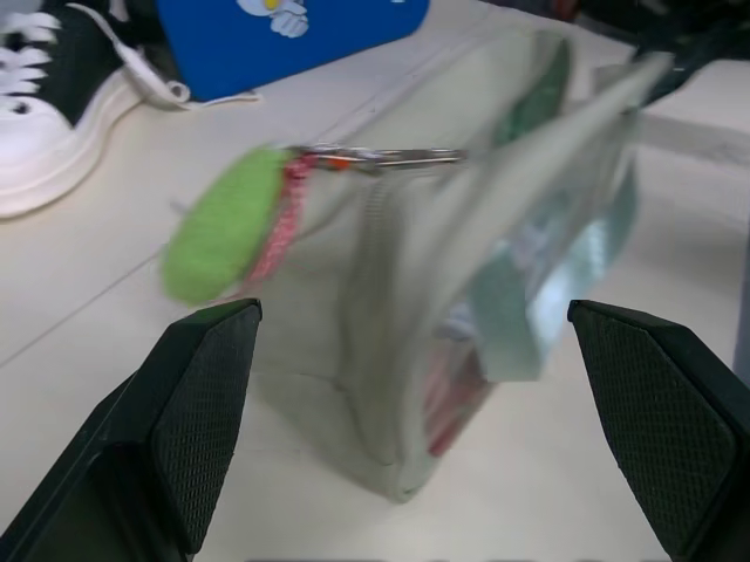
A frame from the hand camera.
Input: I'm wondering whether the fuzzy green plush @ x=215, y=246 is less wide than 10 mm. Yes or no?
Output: no
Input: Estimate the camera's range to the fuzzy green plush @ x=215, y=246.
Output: 142 mm
